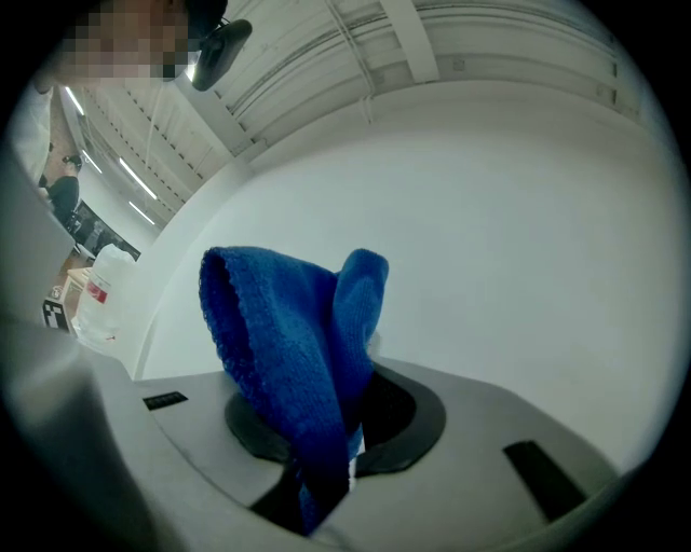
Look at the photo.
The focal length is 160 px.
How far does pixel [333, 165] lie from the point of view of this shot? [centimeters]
Approx. 48.2 cm

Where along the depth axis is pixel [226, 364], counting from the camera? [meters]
Approx. 0.052 m

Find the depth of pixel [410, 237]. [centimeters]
Approx. 19.4 cm

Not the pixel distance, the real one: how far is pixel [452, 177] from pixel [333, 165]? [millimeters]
Approx. 395 mm

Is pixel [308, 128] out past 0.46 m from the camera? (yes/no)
Yes

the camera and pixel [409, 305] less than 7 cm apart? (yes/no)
No

